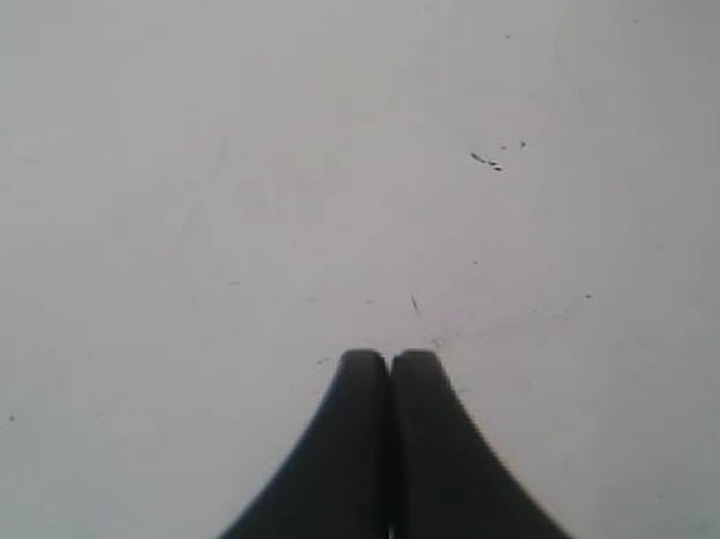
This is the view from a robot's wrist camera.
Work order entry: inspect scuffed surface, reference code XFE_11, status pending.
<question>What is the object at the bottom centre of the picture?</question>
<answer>A dark two-fingered gripper</answer>
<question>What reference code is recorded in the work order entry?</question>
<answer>XFE_11</answer>
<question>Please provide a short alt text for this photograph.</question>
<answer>Dark gripper before a pale, marked surface</answer>
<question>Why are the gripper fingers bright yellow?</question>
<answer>The gripper fingers are not bright yellow; they are dark, nearly black.</answer>
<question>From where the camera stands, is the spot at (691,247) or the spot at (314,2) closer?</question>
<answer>the spot at (691,247)</answer>
